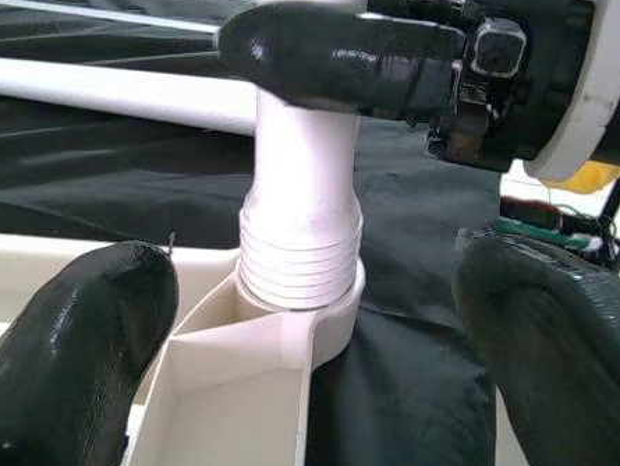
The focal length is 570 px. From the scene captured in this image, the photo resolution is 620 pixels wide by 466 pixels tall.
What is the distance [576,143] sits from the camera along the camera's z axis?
0.151 m

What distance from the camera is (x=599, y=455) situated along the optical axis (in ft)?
0.217

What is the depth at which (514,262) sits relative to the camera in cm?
8.4

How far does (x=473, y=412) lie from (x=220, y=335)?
4.53 inches

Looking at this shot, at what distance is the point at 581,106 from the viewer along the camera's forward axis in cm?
14.4

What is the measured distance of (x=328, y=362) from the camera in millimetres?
265

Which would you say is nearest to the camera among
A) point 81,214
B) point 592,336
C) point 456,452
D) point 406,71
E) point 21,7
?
point 592,336

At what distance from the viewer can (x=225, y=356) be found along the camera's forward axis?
226 millimetres

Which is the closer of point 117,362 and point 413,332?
point 117,362

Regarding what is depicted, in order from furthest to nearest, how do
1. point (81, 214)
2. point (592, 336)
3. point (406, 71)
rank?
point (81, 214)
point (406, 71)
point (592, 336)

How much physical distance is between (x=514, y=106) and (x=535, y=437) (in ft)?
0.312

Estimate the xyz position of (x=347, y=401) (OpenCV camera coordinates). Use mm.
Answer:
(16, 73, 249)

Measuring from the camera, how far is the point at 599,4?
5.51 inches

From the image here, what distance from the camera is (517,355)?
0.268ft

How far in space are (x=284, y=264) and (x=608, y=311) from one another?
16.5cm

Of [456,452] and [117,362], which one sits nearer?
[117,362]

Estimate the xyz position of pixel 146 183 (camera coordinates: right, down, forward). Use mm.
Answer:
(-117, -35, 401)

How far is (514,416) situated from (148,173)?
366 millimetres

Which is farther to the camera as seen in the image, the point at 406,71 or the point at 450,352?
the point at 450,352

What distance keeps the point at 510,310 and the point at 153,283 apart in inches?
2.15

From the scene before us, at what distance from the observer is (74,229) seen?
13.85 inches

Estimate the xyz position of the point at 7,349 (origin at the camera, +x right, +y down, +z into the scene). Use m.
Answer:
(-0.035, 0.013, 0.063)
